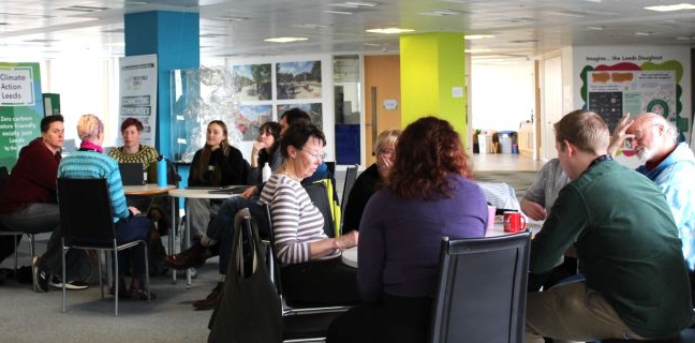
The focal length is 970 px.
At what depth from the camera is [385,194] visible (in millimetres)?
3227

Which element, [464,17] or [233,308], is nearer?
[233,308]

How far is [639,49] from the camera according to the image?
21629mm

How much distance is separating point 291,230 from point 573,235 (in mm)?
1367

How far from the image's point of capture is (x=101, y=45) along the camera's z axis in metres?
18.5

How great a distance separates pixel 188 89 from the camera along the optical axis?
11.7 metres

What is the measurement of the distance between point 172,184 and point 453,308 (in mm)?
5223

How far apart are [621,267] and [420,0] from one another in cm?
920

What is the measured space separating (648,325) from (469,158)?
0.84 meters

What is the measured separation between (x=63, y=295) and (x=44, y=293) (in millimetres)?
815

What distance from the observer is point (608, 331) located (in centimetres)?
346

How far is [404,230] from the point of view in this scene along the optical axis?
3.15m

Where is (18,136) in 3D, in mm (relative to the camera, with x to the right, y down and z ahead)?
(-3884, -412, 11406)

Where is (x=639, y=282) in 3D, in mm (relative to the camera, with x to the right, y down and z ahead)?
(996, 379, 3329)

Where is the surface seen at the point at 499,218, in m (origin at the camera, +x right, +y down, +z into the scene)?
(0.76, 0.23, 4.85)

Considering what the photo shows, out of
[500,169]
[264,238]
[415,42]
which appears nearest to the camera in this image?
[264,238]

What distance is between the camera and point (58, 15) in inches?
508

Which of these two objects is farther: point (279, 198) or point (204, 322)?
point (204, 322)

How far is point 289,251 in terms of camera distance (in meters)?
4.22

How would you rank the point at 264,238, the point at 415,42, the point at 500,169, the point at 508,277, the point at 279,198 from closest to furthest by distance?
1. the point at 508,277
2. the point at 279,198
3. the point at 264,238
4. the point at 415,42
5. the point at 500,169

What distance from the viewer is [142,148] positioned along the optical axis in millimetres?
8499

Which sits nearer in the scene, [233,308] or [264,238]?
[233,308]

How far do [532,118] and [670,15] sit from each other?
41.8 ft
